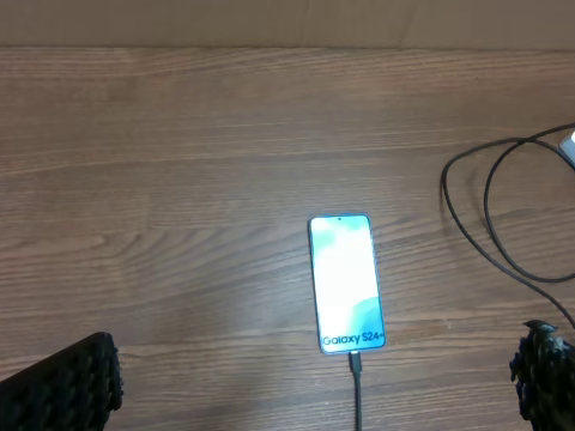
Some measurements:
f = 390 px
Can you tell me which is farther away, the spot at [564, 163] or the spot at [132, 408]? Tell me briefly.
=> The spot at [564, 163] is farther.
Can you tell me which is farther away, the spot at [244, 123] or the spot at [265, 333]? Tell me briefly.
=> The spot at [244, 123] is farther.
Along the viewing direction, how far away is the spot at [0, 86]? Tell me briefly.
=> That's 48.8 cm.
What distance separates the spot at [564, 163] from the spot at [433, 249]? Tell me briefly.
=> Roughly 25.2 cm in a straight line.
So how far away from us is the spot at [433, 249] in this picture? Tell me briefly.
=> That's 48.2 cm.
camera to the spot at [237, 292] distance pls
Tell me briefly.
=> That's 44.5 cm.
